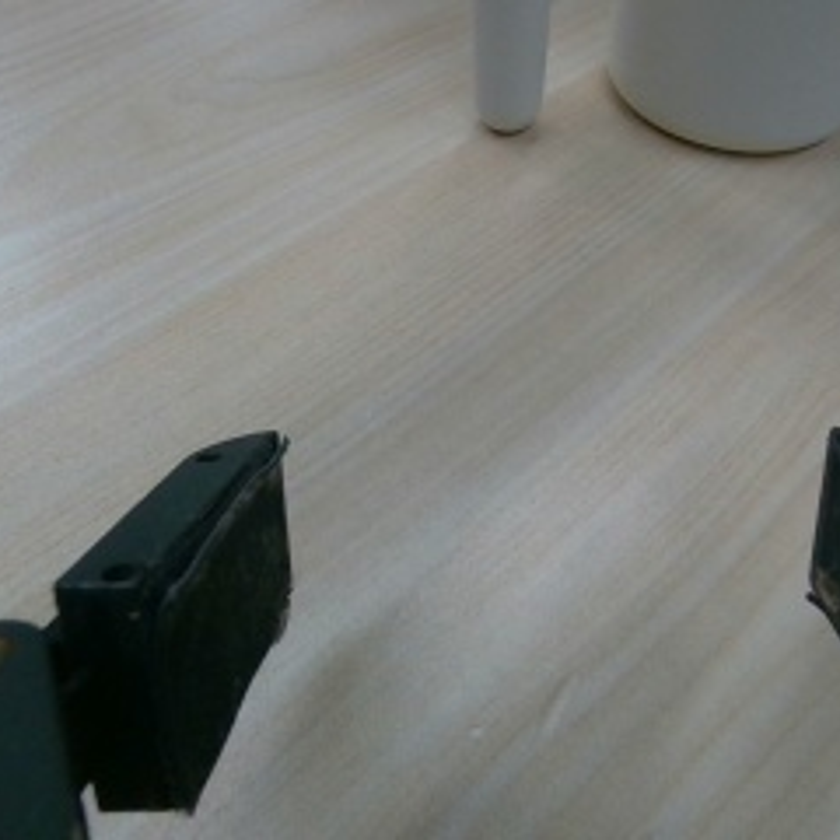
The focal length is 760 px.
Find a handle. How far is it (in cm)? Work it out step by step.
Pixel: (516, 61)
Edge pixels: (477, 66), (544, 66)
Apparent span = 544 - 477 = 67 px
Physical span ≈ 1.6 cm
Distance from the camera = focal length · physical span / apparent span = 760 · 1.6 / 67 = 18.1 cm
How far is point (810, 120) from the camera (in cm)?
19.0
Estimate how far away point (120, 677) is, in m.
0.065
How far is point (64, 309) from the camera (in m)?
0.162
